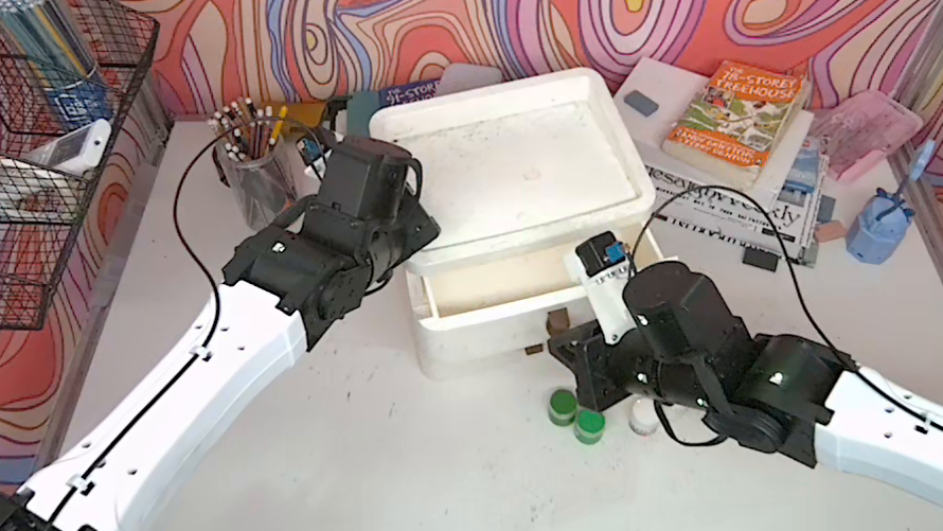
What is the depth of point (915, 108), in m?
1.225
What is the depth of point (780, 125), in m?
1.035
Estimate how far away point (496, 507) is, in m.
0.859
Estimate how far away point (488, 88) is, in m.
0.874
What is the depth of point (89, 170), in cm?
72.8
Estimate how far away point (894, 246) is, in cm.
104.1
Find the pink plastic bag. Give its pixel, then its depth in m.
(853, 133), 1.193 m
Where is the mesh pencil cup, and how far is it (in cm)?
(247, 133), 99.7 cm
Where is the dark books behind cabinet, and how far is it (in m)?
(420, 88), 1.194 m
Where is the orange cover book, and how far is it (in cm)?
(735, 121), 105.0 cm
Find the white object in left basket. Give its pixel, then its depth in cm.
(45, 182), 72.1 cm
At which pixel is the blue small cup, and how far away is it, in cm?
(877, 222), 100.2 cm
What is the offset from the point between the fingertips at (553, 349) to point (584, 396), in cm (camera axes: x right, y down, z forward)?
1.9, 2.1, -9.9
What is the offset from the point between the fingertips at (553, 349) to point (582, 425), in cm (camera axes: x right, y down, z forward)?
4.0, 10.8, 10.5
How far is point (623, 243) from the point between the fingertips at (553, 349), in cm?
16.1
